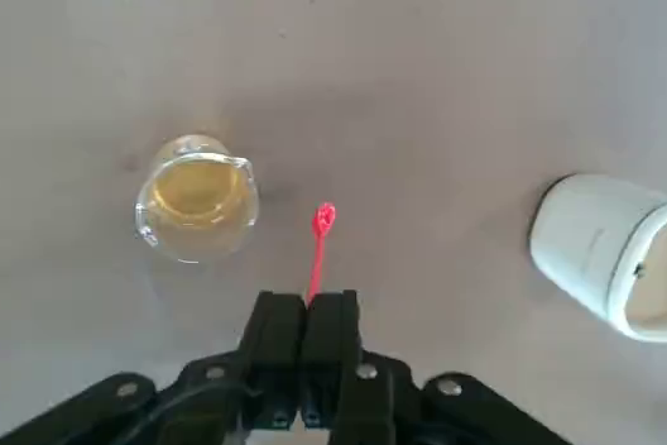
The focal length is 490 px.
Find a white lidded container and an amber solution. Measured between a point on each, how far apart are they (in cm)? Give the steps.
White lidded container: at (632, 259), depth ~ 41.6 cm
Amber solution: at (193, 197), depth ~ 40.0 cm
Difference across the image ~ 37.4 cm
Depth difference = 41.6 - 40.0 = 1.6 cm
Total distance = sqrt(difference across the image**2 + depth difference**2) = sqrt(37.4**2 + 1.6**2) = 37.4 cm
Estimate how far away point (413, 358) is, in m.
0.54
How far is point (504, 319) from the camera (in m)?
0.56
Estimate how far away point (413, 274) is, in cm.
50.8
